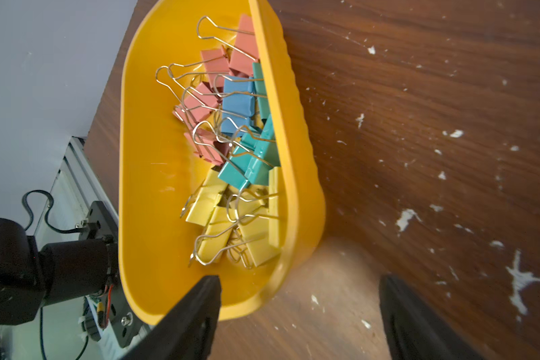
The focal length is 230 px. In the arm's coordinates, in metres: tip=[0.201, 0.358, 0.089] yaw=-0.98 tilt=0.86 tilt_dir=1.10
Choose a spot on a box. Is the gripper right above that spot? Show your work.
Box: pixel (152, 165)
Going straight down, the gripper lands at: (343, 264)
Gap right in the image ≈ -0.172 m
Gap up in the image ≈ 0.076 m
Image right, in the arm's axes = (cos(yaw), sin(yaw)) = (cos(-0.98), sin(-0.98)) = (0.557, -0.830)
Image up, in the arm's axes = (-sin(yaw), cos(yaw)) = (0.830, 0.557)
Move = gap right × image right + gap up × image up = -0.172 × (0.557, -0.830) + 0.076 × (0.830, 0.557) = (-0.033, 0.185) m
Target = tip + move = (0.201, 0.358) + (-0.033, 0.185) = (0.168, 0.543) m
Distance to move = √((-0.033)² + 0.185²) = 0.188 m
Lined up (within 0.02 m)? 0.188 ≥ 0.02, so no
